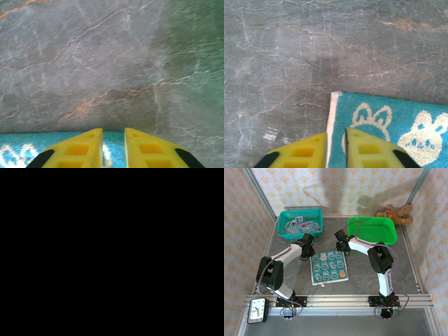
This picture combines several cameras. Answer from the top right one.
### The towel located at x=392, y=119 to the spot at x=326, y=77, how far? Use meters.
The distance is about 0.082 m.

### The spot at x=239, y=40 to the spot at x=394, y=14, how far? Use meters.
The distance is about 0.151 m.

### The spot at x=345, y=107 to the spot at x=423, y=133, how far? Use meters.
The distance is about 0.091 m.

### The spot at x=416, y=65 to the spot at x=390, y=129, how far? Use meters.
The distance is about 0.072 m.

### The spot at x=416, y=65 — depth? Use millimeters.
Close to 144 mm.

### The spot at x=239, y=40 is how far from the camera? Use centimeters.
Looks like 12.8 cm.

